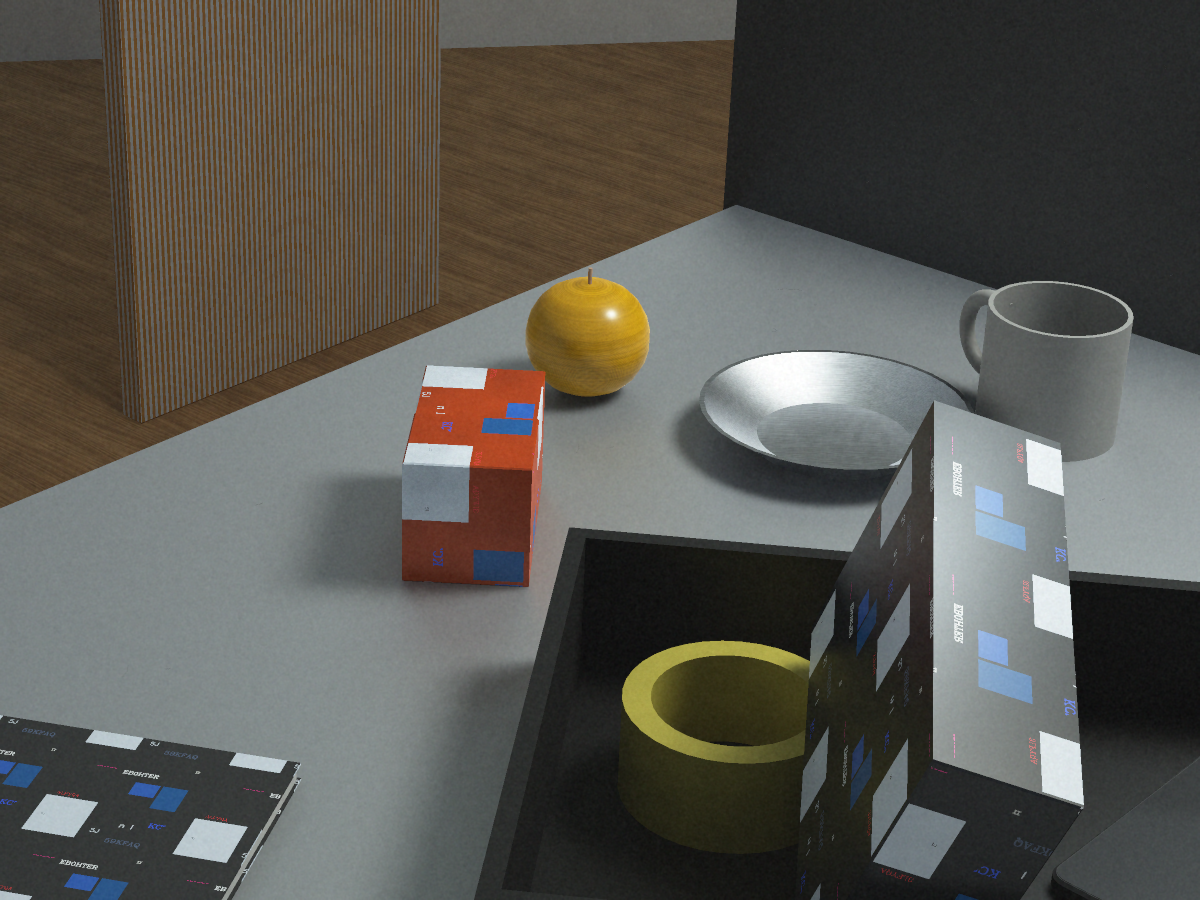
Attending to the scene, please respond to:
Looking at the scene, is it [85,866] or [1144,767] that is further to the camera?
[1144,767]

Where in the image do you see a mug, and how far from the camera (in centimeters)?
(1048,366), 139.2 centimeters

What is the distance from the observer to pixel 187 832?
1040 mm

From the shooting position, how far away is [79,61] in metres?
4.442

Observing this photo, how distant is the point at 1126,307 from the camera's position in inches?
56.14

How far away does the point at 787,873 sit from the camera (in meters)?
1.041

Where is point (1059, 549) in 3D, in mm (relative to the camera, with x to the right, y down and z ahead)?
(187, 40, 965)

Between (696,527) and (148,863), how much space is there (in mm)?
418

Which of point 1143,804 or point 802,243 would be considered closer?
point 1143,804

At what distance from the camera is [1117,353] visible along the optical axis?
1.400 m

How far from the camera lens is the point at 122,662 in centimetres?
117.9

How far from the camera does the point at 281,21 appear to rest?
10.030 feet

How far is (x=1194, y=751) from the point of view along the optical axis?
114.0cm

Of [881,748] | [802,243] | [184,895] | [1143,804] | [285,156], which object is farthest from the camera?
[285,156]

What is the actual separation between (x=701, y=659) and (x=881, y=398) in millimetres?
402

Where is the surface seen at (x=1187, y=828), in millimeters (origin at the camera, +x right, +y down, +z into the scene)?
(264, 170, 1069)

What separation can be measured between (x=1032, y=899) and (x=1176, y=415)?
0.530 metres

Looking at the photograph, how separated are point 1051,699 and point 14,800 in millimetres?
464
